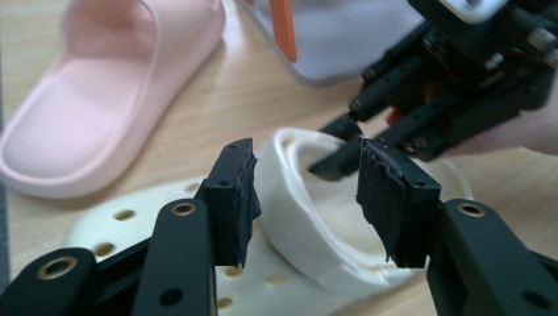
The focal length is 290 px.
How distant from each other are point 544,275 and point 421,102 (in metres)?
0.155

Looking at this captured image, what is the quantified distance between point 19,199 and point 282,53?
0.259 metres

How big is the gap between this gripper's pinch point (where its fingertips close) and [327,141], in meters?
0.068

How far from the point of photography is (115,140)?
20.7 centimetres

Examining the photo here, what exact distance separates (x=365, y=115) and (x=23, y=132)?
0.758 ft

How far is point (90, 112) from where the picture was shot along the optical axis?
21.0 cm

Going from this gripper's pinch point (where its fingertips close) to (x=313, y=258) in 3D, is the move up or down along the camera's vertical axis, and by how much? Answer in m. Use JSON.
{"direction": "down", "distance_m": 0.046}

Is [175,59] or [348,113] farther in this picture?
[175,59]

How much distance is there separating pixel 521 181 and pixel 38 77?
0.470m

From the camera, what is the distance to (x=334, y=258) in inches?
5.23

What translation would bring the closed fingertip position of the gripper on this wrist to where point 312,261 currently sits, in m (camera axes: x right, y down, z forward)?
(0.006, 0.048, 0.027)

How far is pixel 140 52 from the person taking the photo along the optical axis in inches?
10.49

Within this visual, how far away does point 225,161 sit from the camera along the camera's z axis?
0.089 meters

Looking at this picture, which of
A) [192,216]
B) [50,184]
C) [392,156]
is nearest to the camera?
[192,216]

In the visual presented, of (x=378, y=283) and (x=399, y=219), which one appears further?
(x=378, y=283)

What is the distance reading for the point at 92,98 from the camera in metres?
0.216

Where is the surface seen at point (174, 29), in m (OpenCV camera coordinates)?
(-0.086, -0.106, 0.234)

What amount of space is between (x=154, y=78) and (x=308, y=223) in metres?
0.180

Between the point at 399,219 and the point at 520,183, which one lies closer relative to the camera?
the point at 399,219

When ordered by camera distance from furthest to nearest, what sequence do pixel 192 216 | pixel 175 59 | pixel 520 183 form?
pixel 520 183, pixel 175 59, pixel 192 216

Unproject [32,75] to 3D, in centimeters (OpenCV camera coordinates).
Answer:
(-22.4, -7.5, 25.7)

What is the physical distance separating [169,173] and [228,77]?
0.394 feet

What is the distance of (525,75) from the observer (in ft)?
0.441

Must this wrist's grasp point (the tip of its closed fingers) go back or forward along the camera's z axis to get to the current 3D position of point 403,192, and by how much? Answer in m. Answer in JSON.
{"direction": "back", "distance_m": 0.036}

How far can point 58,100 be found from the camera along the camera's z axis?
20.9 centimetres

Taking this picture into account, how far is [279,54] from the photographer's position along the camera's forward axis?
0.315 m

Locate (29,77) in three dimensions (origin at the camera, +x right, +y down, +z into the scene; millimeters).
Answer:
(-225, -73, 256)
